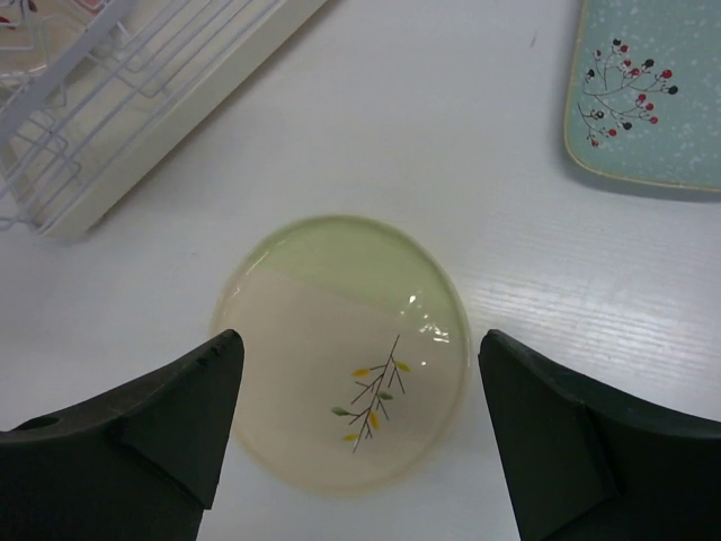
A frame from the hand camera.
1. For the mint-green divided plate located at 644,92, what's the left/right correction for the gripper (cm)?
right 19.1 cm
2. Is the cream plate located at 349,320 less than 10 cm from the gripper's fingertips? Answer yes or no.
no
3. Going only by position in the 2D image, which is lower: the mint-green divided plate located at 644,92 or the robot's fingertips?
the robot's fingertips
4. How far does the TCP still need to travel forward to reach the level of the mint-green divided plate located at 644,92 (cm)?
20.4 cm
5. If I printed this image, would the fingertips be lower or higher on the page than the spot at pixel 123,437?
higher
